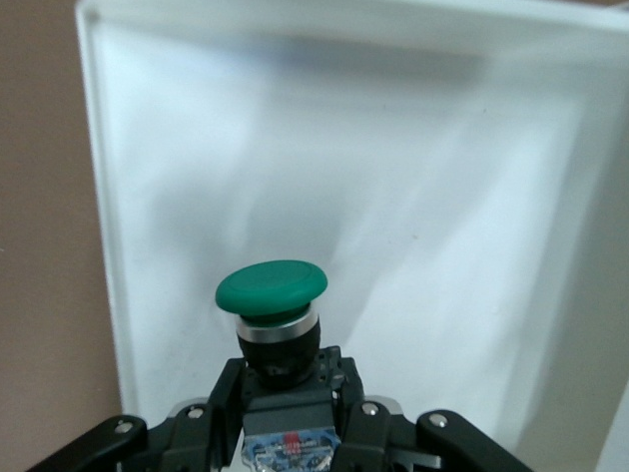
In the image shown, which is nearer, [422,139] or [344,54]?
[344,54]

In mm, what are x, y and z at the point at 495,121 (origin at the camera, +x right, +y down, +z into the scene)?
(119, -75, 251)

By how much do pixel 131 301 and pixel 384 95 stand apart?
0.681ft

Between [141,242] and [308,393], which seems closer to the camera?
[308,393]

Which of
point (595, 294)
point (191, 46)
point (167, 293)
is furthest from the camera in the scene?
point (595, 294)

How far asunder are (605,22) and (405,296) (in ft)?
0.69

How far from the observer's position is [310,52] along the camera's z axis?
8.69 inches

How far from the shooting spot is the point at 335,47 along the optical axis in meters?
0.22

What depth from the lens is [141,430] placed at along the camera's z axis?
4.27 inches

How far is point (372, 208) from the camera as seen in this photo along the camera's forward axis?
260 millimetres

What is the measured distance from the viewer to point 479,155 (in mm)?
256

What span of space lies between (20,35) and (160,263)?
0.14 m

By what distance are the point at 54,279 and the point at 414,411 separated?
0.28m

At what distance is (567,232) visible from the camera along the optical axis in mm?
286

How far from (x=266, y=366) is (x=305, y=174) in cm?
14.4

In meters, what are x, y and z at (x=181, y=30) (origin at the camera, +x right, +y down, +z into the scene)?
(-0.070, -0.109, 0.203)

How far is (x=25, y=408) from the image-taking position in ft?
0.84

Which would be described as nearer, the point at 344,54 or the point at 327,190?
the point at 344,54

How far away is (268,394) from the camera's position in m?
0.13

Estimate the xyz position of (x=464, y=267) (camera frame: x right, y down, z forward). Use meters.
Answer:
(0.109, 0.023, 0.281)

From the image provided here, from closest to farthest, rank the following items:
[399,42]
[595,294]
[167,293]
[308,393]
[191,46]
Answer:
[308,393] → [191,46] → [399,42] → [167,293] → [595,294]

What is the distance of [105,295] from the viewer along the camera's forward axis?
0.24 meters
